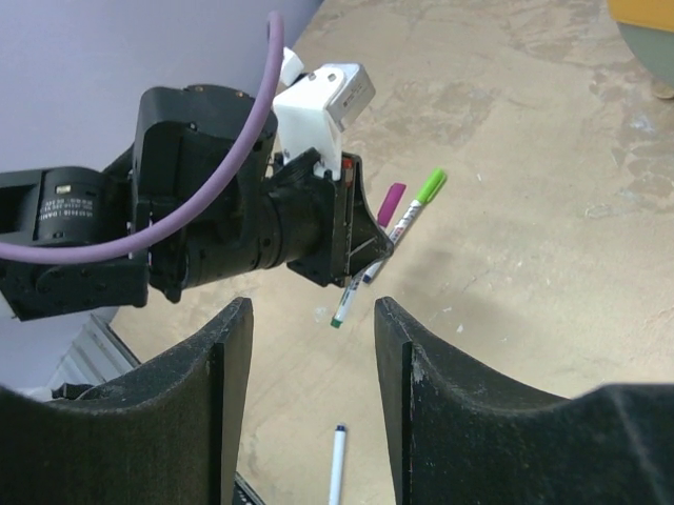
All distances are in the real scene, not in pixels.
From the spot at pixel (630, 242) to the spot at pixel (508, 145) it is 14.9 cm.
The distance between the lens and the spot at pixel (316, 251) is 33.5 cm.
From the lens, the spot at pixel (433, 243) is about 45.2 cm away.
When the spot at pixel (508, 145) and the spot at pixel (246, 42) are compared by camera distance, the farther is the spot at pixel (246, 42).
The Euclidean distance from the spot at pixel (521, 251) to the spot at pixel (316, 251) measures 18.9 cm.
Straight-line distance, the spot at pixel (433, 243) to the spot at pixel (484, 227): 5.0 cm.
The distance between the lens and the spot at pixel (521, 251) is 40.3 cm.
